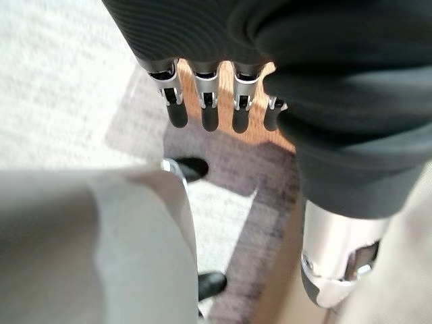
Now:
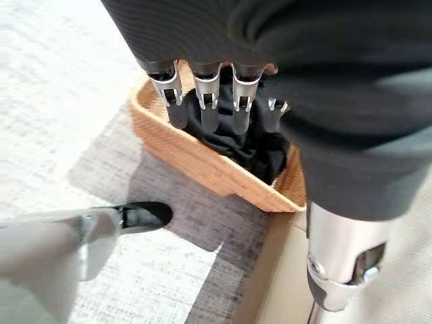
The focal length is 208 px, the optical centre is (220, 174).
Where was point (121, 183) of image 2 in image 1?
[155, 143]
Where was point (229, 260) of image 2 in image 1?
[265, 203]
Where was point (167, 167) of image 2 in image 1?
[195, 121]
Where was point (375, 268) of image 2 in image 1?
on the gripper
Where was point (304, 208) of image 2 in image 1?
hidden
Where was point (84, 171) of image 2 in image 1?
[119, 135]
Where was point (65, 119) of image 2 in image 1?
[88, 83]
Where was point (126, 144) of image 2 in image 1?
[152, 102]
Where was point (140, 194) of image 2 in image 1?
[175, 151]
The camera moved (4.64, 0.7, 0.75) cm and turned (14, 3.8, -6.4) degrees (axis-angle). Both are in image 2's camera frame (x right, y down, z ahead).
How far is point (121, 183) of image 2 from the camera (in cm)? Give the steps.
Same point in image 1: (155, 143)
Lens distortion: small
With the camera's turn undone = (155, 143) rotated by (-14, -3.8, 6.4) degrees = (141, 186)
Shift in x = 141 - 121 = 20 px
Pixels from centre = 141 - 220 = -79 px
Depth = (focal length × move right - pixels from centre × move ahead) / shift = (208 × 4.64 - (-79) × 0.75) / 20 = (965.12 - (-59.25)) / 20 = 1024.37 / 20 = 51.2 cm
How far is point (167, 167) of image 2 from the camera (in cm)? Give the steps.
Same point in image 1: (195, 121)
Lens distortion: small
With the camera's turn undone = (195, 121) rotated by (-14, -3.8, 6.4) degrees = (185, 169)
Shift in x = 185 - 167 = 18 px
Pixels from centre = 185 - 220 = -35 px
Depth = (focal length × move right - pixels from centre × move ahead) / shift = (208 × 4.64 - (-35) × 0.75) / 18 = (965.12 - (-26.25)) / 18 = 991.37 / 18 = 55.1 cm
